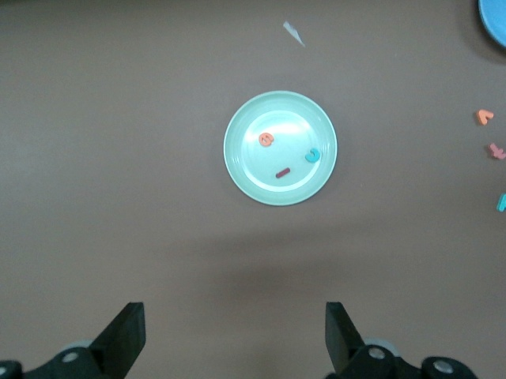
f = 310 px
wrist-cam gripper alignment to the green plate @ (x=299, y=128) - 8.8 centimeters to the right, 14.4 centimeters up
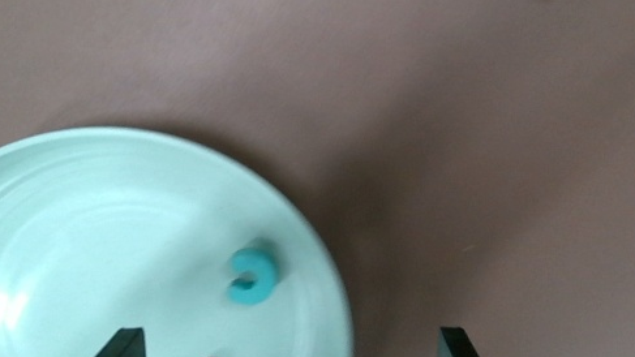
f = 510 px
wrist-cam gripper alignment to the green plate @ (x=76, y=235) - 10.1 centimeters to the left, 1.8 centimeters up
